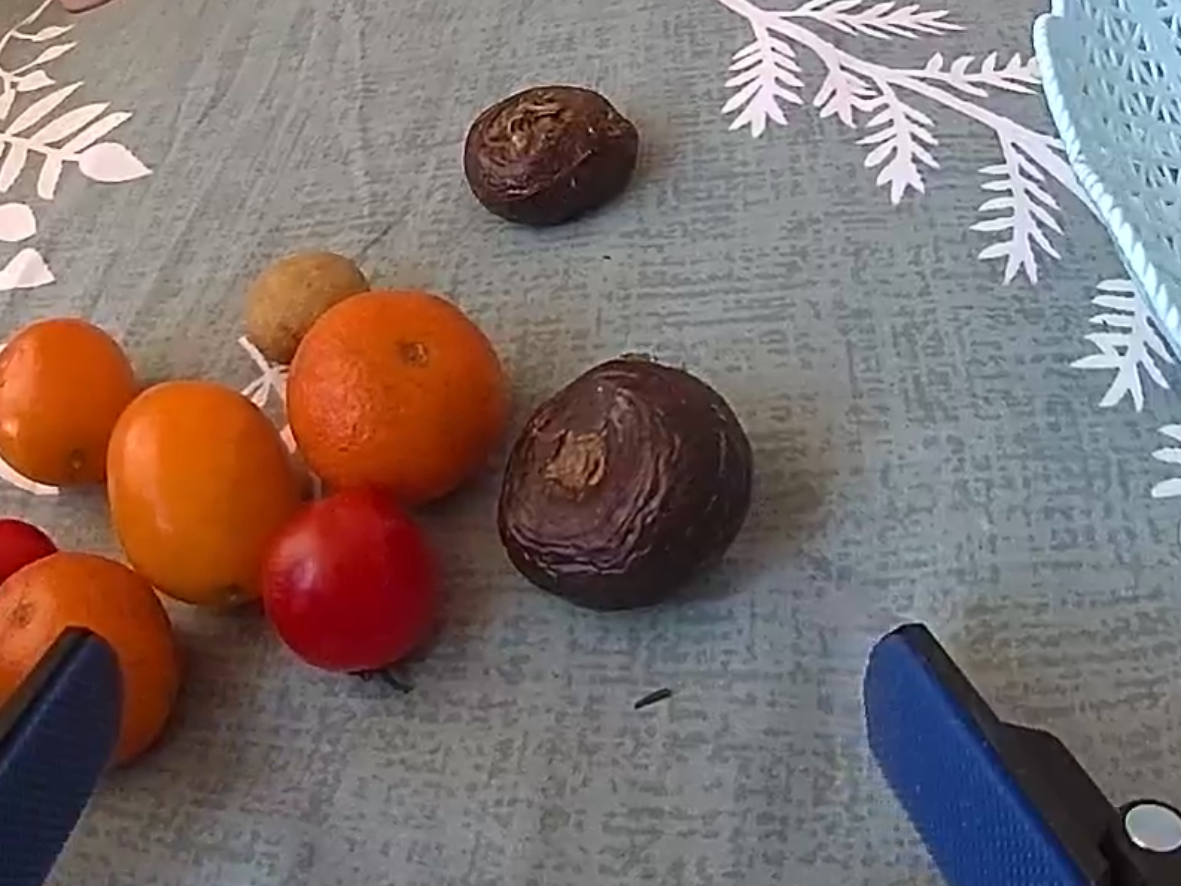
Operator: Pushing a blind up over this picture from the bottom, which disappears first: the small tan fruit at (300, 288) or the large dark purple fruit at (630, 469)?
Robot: the large dark purple fruit
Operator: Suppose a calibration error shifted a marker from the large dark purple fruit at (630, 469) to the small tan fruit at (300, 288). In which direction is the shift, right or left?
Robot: left
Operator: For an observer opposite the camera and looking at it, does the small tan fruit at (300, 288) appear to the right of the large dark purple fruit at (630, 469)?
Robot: yes
